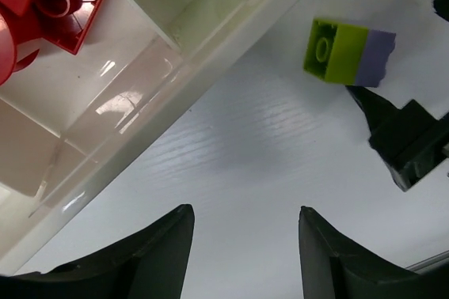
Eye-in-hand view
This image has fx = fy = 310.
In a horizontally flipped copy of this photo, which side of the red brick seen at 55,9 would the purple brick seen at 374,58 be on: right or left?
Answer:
left
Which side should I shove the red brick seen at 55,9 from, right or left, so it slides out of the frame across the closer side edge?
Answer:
right
